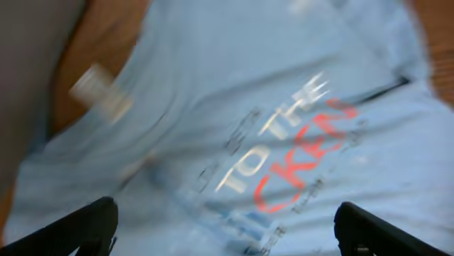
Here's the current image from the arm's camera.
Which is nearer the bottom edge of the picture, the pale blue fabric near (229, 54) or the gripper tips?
the gripper tips
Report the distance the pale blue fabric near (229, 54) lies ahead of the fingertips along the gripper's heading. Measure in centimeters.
18.1
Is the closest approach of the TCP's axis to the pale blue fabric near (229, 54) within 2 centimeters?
no
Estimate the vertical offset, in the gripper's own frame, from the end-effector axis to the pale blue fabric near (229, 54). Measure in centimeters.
up 3.5
